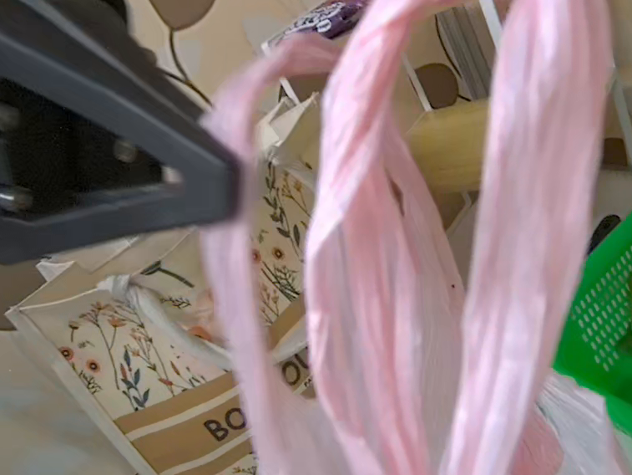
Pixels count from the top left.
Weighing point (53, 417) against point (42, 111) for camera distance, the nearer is point (42, 111).
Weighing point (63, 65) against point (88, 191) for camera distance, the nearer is point (63, 65).
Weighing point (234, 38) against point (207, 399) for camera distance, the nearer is point (207, 399).
